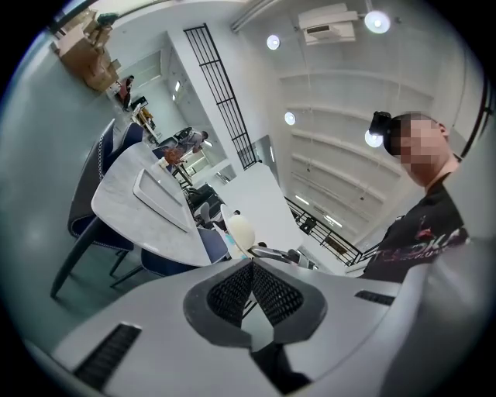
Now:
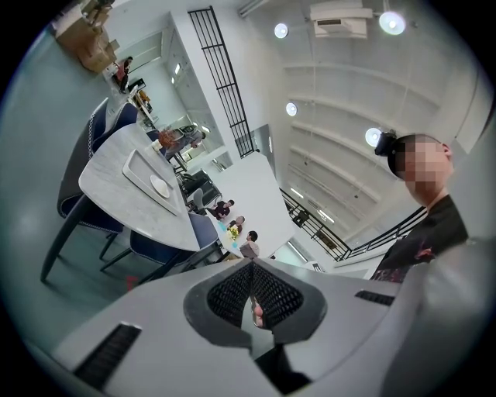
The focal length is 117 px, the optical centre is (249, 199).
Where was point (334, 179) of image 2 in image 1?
[338, 183]
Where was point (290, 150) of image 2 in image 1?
[292, 158]
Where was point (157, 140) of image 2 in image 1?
[163, 158]
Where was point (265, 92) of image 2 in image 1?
[263, 104]
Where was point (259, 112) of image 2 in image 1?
[258, 124]
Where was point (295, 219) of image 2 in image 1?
[303, 227]
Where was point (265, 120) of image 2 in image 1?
[265, 131]
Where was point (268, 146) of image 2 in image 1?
[270, 156]
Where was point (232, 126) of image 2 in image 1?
[233, 139]
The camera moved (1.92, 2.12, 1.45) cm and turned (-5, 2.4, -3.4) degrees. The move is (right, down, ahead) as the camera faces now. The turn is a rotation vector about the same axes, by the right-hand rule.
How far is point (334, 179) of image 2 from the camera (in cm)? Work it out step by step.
Same point in image 1: (338, 183)
Lens distortion: too large to triangulate
Depth by eye: about 498.4 cm
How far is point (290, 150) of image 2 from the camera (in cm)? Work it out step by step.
Same point in image 1: (292, 158)
Lens distortion: small
With the camera's turn undone = (292, 158) rotated by (5, -2.4, 3.4) degrees = (291, 149)
Shift in x = 291 - 290 = 1 px, too small to triangulate
Depth by eye: about 640.6 cm
